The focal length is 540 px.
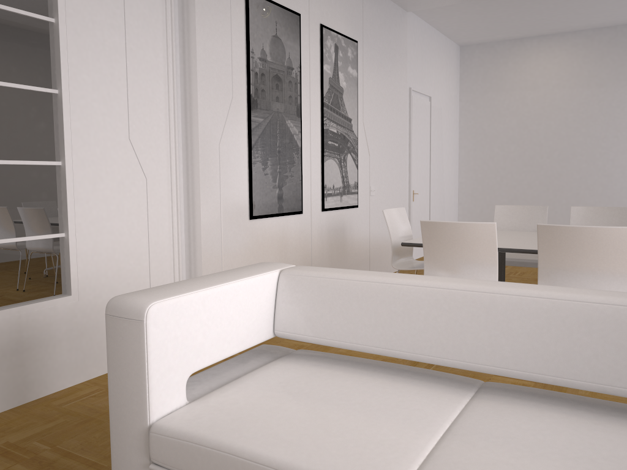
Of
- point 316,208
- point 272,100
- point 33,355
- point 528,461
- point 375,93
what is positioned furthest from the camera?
point 375,93

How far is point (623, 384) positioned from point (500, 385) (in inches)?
15.4

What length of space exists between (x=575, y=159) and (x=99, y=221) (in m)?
7.85

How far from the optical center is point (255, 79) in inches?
169

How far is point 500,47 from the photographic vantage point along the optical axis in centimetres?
924

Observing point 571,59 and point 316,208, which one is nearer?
point 316,208

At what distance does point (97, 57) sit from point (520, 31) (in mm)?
7372

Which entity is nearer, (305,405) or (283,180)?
(305,405)

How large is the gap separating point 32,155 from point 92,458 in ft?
5.35

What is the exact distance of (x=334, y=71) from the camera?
17.6 feet

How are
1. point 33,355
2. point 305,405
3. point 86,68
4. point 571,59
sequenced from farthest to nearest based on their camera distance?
1. point 571,59
2. point 86,68
3. point 33,355
4. point 305,405

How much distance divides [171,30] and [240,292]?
251cm

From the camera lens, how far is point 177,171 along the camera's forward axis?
3787 mm

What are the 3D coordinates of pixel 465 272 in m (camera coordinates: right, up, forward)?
(0.95, -0.30, 3.41)

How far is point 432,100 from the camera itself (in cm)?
844

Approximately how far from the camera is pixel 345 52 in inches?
218

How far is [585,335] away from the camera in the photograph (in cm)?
152

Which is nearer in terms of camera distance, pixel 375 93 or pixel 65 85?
pixel 65 85

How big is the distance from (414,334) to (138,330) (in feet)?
2.82

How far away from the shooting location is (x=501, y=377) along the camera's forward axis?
128 inches

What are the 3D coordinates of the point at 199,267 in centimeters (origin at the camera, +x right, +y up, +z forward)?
(-81, -31, 387)

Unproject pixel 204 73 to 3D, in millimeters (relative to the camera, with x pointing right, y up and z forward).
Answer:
(-762, 1052, 3808)

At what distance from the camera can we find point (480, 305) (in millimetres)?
1674
